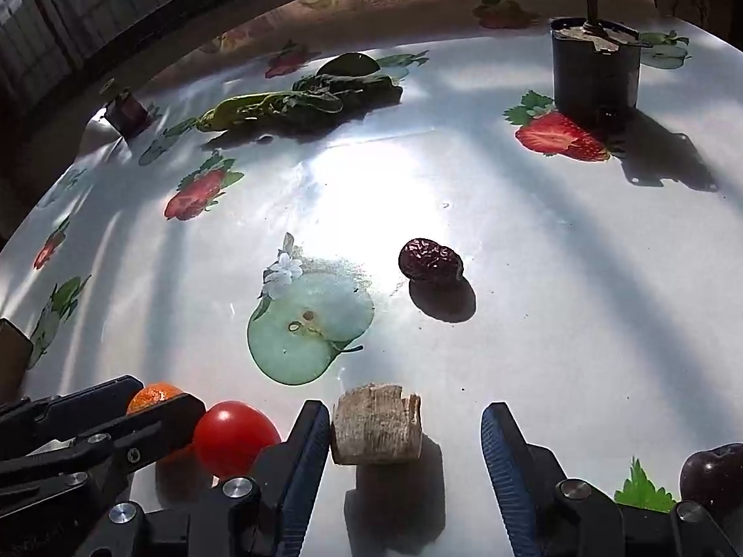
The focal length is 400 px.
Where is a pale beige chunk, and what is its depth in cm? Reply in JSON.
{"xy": [378, 425], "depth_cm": 11.2}
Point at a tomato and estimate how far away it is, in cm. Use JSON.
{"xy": [236, 438], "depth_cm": 12.3}
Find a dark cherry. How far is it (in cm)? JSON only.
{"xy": [719, 476], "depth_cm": 8.0}
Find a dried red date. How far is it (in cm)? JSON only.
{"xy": [430, 260], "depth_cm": 15.7}
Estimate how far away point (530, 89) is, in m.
0.254
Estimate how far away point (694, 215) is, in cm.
15.7
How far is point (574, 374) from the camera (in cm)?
13.1
